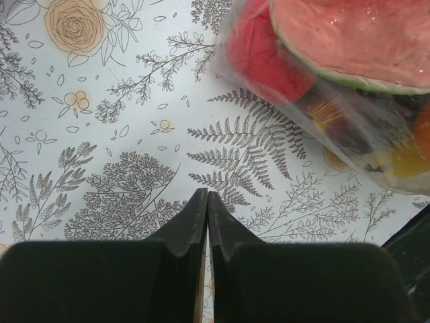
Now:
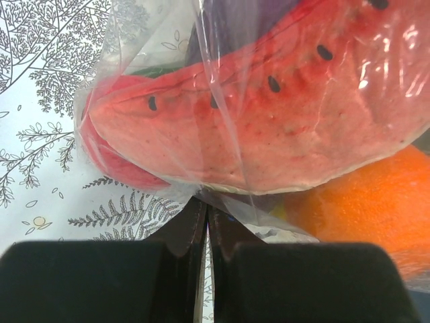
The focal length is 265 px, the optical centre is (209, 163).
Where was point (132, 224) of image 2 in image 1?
[240, 146]
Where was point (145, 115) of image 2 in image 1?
out of view
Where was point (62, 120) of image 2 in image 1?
[206, 32]
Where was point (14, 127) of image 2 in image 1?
[166, 32]
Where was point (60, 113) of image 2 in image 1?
[206, 26]
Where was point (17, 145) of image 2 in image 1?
[165, 49]
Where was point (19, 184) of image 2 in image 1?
[157, 85]
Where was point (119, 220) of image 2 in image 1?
[230, 140]
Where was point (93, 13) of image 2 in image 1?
out of view
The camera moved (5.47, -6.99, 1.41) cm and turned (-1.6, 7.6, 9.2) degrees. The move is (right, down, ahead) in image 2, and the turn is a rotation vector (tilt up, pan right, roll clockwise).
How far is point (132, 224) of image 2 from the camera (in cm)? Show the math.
Match in image 1: (240, 146)
Lens distortion: small
With the camera's turn undone = (240, 146) rotated by (1.6, -7.6, -9.2) degrees = (201, 137)
Shift in y = 137 − 224 = -87 px
Pixels from centre = 137 − 163 = -26 px
Depth = (focal length × move down − pixels from centre × move ahead) / shift = (265 × (-6.99) − (-26) × 1.41) / (-87) = (-1852.35 − (-36.66)) / (-87) = -1815.69 / (-87) = 20.9 cm
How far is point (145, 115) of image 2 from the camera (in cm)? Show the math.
Match in image 1: out of view, so can't triangulate
Depth ≈ 11.0 cm
